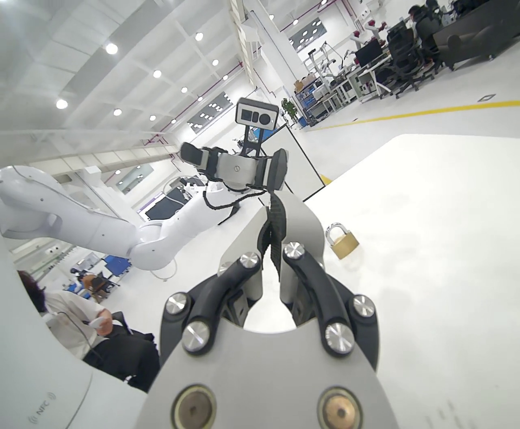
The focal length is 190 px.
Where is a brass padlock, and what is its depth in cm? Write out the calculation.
Pixel: (342, 241)
Endpoints: (330, 246), (350, 231)
Size in pixels = sqrt((350 - 330)**2 + (246 - 231)**2) = 25 px
Real size ~ 4.4 cm
Distance from the camera = focal length * real size / size in pixels = 190 * 4.4 / 25 = 33.4 cm
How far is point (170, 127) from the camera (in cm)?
632.9
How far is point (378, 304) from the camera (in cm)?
23.7
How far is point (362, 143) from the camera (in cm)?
306.7
